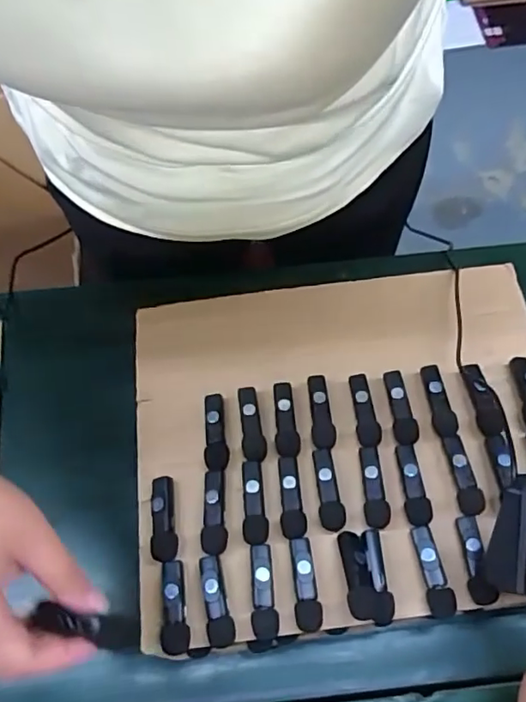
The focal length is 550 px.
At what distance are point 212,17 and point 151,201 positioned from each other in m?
0.221

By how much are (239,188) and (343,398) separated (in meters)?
0.180

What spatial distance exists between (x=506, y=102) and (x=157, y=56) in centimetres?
164.7

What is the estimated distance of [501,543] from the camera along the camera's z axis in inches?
12.40

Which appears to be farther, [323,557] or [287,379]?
[287,379]

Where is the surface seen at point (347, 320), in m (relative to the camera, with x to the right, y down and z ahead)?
(0.080, -0.024, 0.511)

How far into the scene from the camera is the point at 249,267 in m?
0.686

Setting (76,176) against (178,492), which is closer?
(178,492)

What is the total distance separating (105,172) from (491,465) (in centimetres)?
37.1

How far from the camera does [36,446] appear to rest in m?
0.496

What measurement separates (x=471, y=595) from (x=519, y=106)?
1.652 metres

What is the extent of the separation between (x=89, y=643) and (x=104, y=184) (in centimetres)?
33.5

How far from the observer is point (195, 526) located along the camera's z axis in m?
0.413

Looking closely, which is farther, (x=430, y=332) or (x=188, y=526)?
(x=430, y=332)

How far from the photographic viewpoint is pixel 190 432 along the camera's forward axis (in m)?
0.451

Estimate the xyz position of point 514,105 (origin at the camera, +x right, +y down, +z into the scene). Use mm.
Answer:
(725, -684, 1644)

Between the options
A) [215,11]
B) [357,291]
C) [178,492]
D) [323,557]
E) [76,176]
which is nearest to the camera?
[215,11]

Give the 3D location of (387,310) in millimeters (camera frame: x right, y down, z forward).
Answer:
(117, -34, 510)

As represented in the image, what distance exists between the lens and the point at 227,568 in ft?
1.285

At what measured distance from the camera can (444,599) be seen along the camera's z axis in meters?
0.355

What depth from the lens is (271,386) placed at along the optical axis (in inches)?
18.15

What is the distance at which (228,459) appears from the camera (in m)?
0.430

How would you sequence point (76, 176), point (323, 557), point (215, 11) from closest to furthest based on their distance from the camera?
point (215, 11), point (323, 557), point (76, 176)
